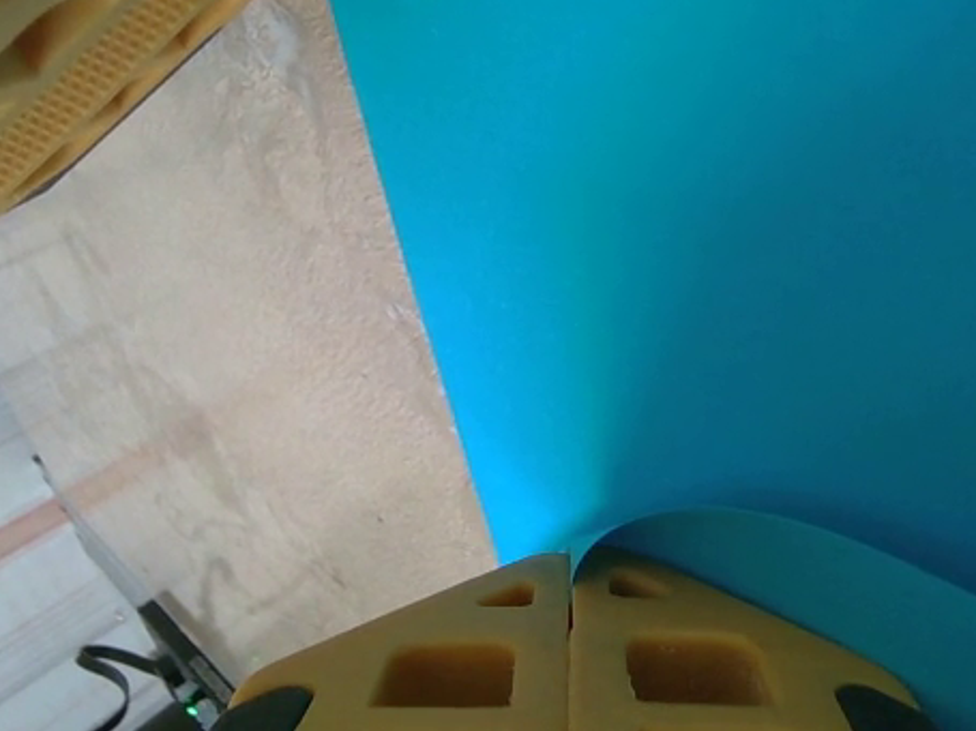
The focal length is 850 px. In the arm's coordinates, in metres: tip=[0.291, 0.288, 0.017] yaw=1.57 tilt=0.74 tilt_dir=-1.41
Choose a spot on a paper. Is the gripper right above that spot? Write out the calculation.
Paper: pixel (854, 163)
Where the gripper would land: (615, 553)
Error right in the picture ≈ 0.020 m
Error up in the picture ≈ 0.055 m
Picture right, in the arm's axes = (cos(yaw), sin(yaw)) = (cos(1.57), sin(1.57)) = (0.001, 1.000)
Picture up, in the arm's axes = (-sin(yaw), cos(yaw)) = (-1.000, 0.001)
Move = error right × picture right + error up × picture up = 0.020 × (0.001, 1.000) + 0.055 × (-1.000, 0.001) = (-0.055, 0.020) m
Target = tip + move = (0.291, 0.288) + (-0.055, 0.020) = (0.236, 0.308) m
Length of the move = √((-0.055)² + 0.020²) = 0.059 m
Lined up (within 0.02 m)? 0.059 ≥ 0.02, so no
